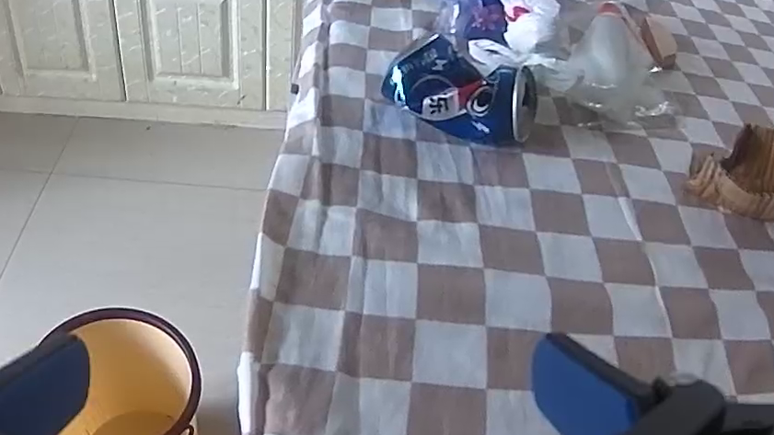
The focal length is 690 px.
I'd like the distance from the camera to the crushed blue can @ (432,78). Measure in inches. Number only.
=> 18.6
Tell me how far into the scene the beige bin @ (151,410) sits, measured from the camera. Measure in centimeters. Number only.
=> 105.2
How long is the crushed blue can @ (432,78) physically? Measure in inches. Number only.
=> 4.2
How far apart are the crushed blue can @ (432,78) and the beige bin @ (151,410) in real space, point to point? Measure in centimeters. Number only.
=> 81.6
